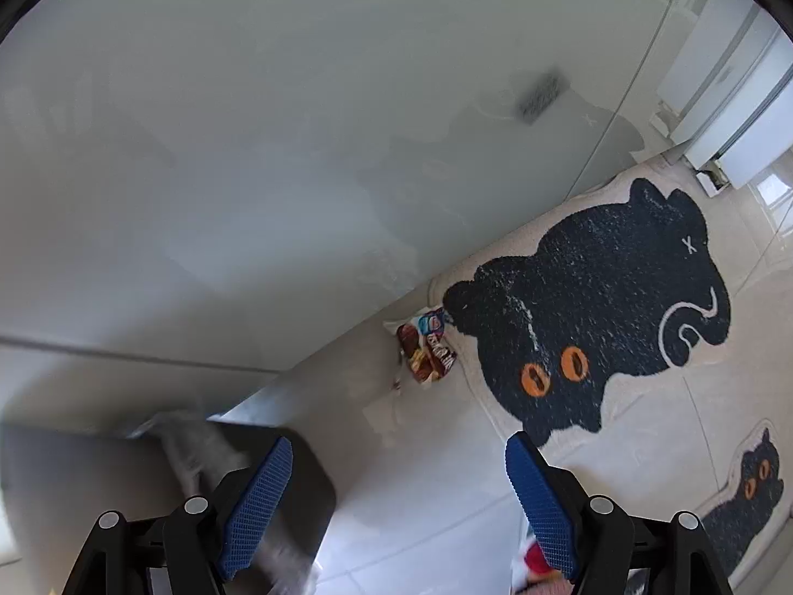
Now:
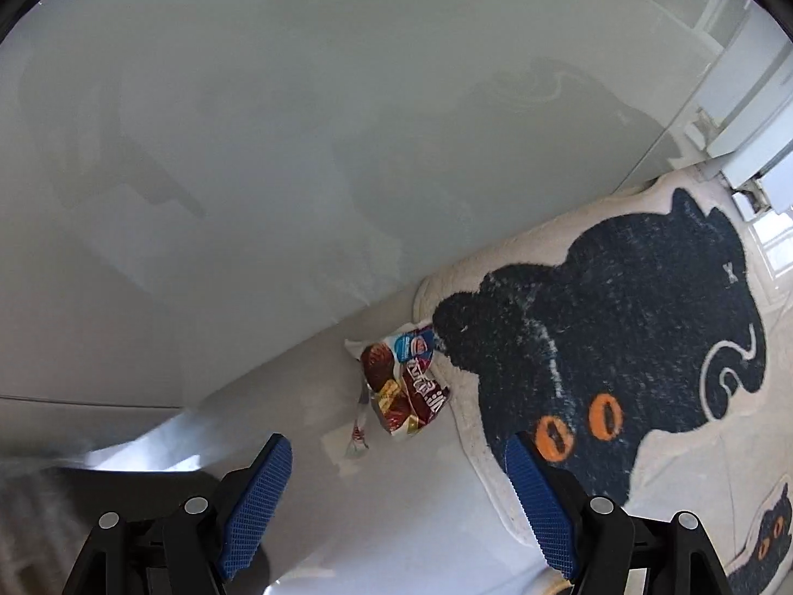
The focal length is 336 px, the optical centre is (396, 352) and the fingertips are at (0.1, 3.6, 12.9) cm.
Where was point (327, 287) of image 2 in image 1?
[365, 284]
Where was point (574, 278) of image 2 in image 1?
[544, 263]
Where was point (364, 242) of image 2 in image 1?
[388, 251]
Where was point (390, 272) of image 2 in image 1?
[409, 270]
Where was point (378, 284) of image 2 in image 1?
[401, 279]
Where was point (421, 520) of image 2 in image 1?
[445, 446]
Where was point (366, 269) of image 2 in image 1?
[391, 270]
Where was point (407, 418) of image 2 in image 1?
[430, 373]
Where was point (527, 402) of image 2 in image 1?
[513, 354]
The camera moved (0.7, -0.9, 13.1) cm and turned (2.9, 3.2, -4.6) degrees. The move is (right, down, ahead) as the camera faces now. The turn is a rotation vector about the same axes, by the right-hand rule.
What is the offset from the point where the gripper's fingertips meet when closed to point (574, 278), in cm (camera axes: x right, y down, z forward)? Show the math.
Same point in image 1: (544, 263)
Lens distortion: noticeable, but triangulation still works here
With the camera's turn undone = (544, 263) rotated by (-2.9, -3.2, 4.6) degrees = (526, 294)
Shift in x = 526 − 574 = -48 px
Pixels from centre = 526 − 396 = 130 px
Depth = (focal length × move right − pixels from centre × move ahead) / shift = (336 × 0.7 − 130 × 13.1) / (-48) = (235.2 − 1703) / (-48) = -1467.8 / (-48) = 30.6 cm
Right of the camera ≈ 18.4 cm
Down from the camera ≈ -7.7 cm
Offset = (right, down, depth) − fingertips = (18.4, -7.7, 30.6) − (0.1, 3.6, 12.9) = (18.3, -11.3, 17.7) cm
Between the fingers? no
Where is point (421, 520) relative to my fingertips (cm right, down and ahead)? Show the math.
Same point in image 1: (445, 446)
Lens distortion: too large to triangulate
Estimated depth ≈ 26.9 cm
Right of the camera ≈ 2.2 cm
Down from the camera ≈ 14.9 cm
Offset = (right, down, depth) − fingertips = (2.2, 14.9, 26.9) − (0.1, 3.6, 12.9) = (2.1, 11.3, 14.0) cm
Between the fingers? no
